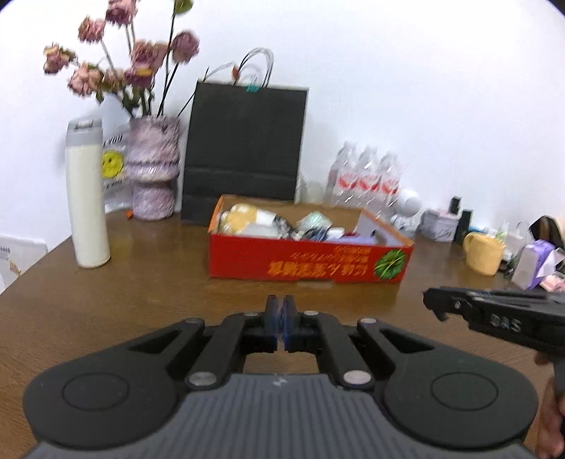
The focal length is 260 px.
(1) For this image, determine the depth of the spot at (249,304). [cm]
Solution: 33.2 centimeters from the camera.
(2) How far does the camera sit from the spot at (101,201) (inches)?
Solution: It's about 13.1 inches away.
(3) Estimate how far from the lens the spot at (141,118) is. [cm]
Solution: It's 47.3 centimeters away.
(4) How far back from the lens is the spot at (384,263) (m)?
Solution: 0.403 meters.
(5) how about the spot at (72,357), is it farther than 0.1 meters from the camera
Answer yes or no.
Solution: yes
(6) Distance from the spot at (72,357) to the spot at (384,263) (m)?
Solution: 0.446 meters
